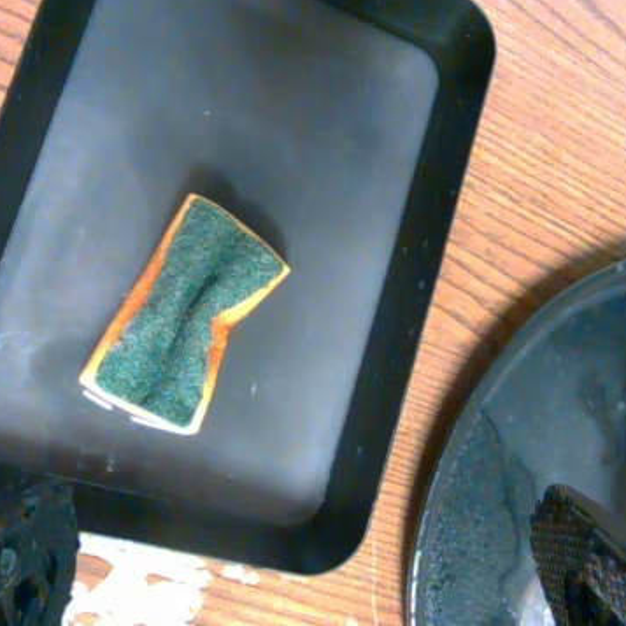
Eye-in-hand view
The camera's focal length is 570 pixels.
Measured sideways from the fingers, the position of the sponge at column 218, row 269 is 0.037 metres left.
